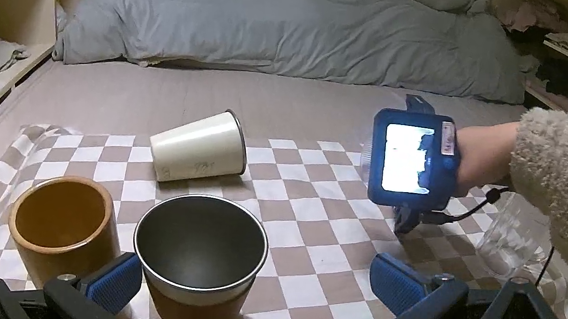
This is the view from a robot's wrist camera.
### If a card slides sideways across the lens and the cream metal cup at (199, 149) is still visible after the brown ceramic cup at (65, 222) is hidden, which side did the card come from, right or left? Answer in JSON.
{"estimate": "left"}

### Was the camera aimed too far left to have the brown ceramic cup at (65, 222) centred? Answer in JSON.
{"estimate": "no"}

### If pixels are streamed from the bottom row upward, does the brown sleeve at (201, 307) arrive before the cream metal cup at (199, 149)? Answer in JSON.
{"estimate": "yes"}

